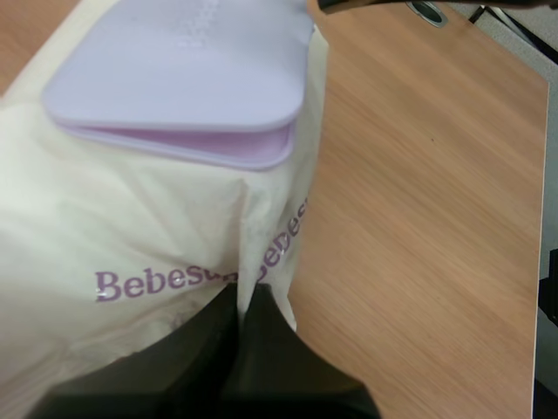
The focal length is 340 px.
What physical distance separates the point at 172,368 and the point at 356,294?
14.1cm

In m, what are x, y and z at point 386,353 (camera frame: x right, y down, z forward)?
(0.053, 0.075, 0.175)

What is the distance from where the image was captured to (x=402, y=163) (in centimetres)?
26.5

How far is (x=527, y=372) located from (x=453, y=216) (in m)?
0.109

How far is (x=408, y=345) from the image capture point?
0.183 meters

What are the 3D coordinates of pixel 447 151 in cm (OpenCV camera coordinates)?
(14.5, -5.1, 30.2)

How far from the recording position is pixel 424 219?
0.241 meters

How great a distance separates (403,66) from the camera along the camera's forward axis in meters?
0.354

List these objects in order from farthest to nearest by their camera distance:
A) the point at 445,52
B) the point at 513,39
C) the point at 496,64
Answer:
the point at 513,39 > the point at 496,64 > the point at 445,52

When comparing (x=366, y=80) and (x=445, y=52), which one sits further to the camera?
(x=445, y=52)

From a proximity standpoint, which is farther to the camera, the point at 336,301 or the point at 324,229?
the point at 324,229

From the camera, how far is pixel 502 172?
12.66 inches

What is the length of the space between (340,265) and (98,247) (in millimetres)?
131

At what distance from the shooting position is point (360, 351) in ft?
0.557

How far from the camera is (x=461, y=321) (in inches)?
8.12

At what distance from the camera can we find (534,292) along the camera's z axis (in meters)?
0.248

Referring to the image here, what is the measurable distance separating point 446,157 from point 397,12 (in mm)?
240

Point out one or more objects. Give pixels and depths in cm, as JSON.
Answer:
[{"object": "wooden desk", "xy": [418, 192], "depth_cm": 25.4}, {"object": "wet wipes pack", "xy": [131, 227], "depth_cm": 9.4}]
